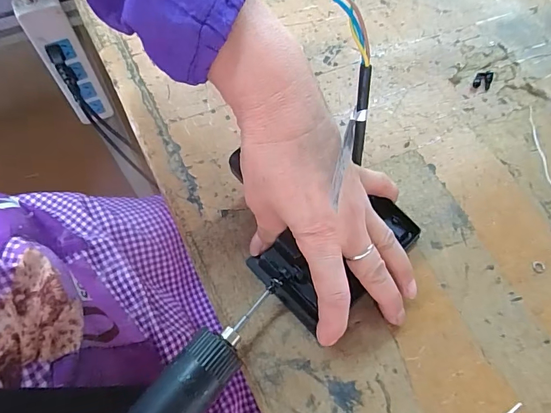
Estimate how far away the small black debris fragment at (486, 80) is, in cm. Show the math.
Edges: (473, 81), (492, 81)
Physical span: about 1.8 cm
Span in pixels = 492 - 473 = 19 px
Focal length: about 390 px
Depth = focal length * physical span / span in pixels = 390 * 1.8 / 19 = 36.9 cm
